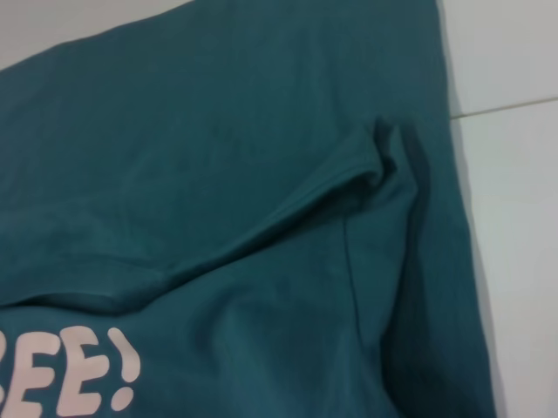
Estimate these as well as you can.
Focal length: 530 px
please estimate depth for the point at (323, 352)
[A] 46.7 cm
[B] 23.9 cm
B
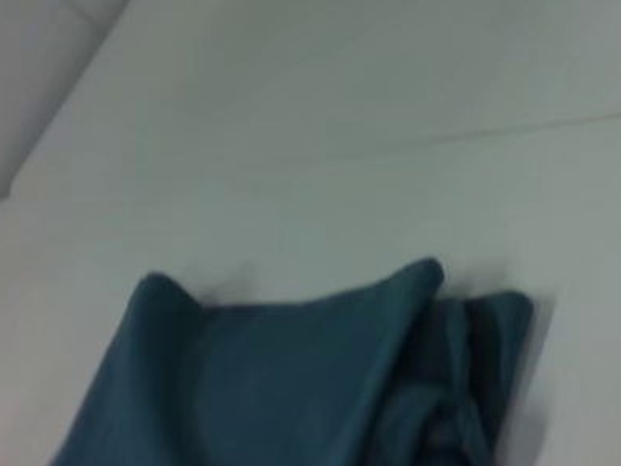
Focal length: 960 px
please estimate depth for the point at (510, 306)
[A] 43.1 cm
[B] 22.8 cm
A
